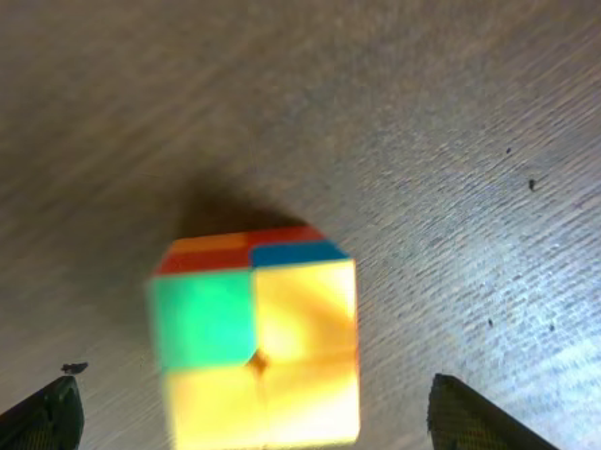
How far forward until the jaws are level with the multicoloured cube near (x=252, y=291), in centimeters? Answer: That'd be 1.8 cm.
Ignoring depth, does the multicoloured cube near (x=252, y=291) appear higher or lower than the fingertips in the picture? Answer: In the picture, the multicoloured cube near (x=252, y=291) appears higher than the fingertips.
